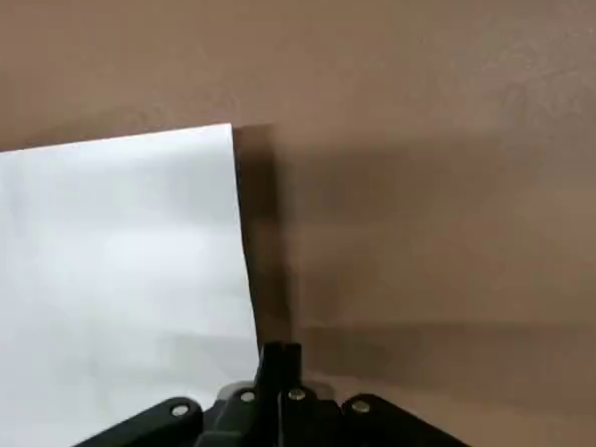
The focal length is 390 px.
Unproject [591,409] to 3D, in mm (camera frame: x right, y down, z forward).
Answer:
(104, 66, 134)

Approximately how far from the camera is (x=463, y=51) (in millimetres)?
124

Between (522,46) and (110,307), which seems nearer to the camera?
(522,46)

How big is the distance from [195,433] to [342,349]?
0.249 feet

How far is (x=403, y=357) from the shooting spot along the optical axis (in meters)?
0.152

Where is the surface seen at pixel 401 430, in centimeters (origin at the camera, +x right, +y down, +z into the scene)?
(2.5, 4.9, 9.1)

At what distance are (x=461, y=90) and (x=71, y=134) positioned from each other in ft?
0.551

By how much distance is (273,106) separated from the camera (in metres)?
0.148

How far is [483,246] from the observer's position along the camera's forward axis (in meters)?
0.135

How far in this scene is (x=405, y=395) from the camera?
0.509 feet

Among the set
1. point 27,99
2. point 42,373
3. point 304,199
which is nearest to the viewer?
point 304,199

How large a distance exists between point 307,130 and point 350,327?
0.262 feet

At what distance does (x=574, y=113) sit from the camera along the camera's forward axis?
11.8 centimetres

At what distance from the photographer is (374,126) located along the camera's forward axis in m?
0.138

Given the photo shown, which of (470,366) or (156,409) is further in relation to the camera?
(470,366)

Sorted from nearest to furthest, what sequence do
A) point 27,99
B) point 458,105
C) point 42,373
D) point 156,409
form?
point 156,409, point 458,105, point 27,99, point 42,373

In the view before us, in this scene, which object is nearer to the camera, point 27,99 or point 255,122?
point 255,122

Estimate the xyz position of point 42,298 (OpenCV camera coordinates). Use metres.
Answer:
(-0.133, 0.039, 0.204)

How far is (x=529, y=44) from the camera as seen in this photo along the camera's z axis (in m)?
0.118

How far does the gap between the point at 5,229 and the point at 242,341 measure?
139 mm

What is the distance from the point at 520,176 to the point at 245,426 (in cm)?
11.3

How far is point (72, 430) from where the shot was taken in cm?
22.0

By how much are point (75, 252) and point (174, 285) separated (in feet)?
0.184
